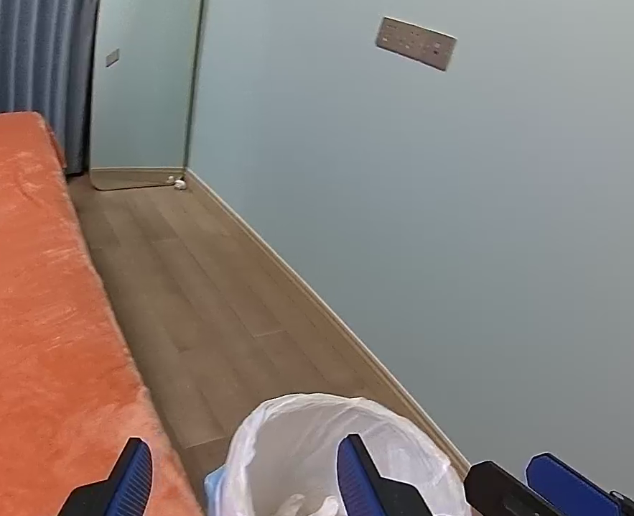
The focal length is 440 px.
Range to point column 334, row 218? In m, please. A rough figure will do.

1.4 metres

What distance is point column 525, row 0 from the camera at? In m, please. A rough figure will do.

0.8 metres

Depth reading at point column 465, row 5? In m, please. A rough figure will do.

0.9 metres

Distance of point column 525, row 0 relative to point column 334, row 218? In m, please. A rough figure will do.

0.9 metres

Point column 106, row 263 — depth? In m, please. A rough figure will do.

1.4 metres

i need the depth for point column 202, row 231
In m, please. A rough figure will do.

1.8 metres

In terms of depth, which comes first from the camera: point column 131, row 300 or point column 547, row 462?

point column 547, row 462

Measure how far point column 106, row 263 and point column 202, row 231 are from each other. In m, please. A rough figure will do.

0.5 metres

